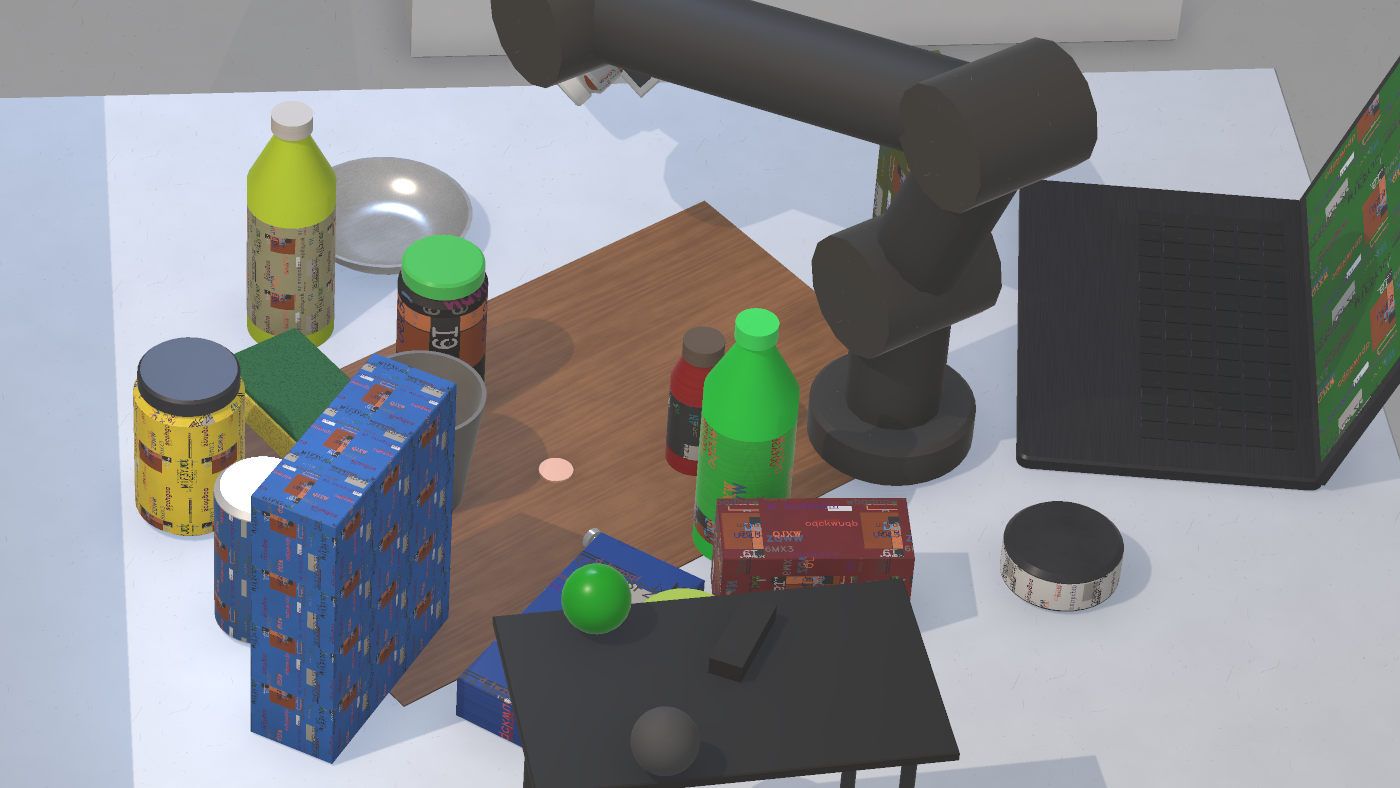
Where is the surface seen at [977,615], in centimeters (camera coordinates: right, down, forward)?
(19.4, 15.5, 362.2)

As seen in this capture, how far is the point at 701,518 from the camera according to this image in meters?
3.633

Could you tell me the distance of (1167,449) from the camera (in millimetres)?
3748

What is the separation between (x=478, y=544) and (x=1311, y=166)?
1889mm

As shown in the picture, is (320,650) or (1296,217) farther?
(1296,217)

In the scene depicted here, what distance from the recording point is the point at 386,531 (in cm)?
341.8

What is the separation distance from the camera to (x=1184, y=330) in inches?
151.56

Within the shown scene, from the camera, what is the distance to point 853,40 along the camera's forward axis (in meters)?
3.537

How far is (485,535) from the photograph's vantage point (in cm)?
365.3

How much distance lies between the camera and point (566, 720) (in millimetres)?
3228

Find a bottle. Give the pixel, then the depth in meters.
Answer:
(745, 424), 3.555 meters

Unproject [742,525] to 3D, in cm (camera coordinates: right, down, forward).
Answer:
(2.9, 9.1, 356.6)

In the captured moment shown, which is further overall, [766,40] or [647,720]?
[766,40]

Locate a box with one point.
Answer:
(351,556)

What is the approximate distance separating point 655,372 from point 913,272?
278 mm

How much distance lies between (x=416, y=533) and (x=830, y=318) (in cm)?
37.6

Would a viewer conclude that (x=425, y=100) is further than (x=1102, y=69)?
No

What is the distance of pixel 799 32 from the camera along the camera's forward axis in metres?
3.553

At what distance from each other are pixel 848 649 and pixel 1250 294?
2.347 feet
